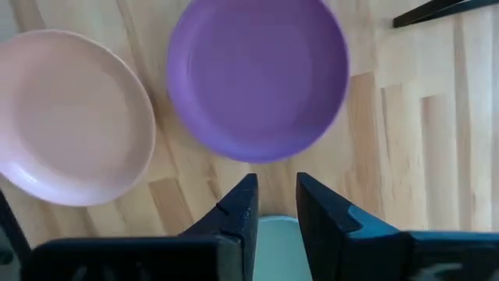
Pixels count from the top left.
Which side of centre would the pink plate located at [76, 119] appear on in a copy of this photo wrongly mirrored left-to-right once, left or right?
right

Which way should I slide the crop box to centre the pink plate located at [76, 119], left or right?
left

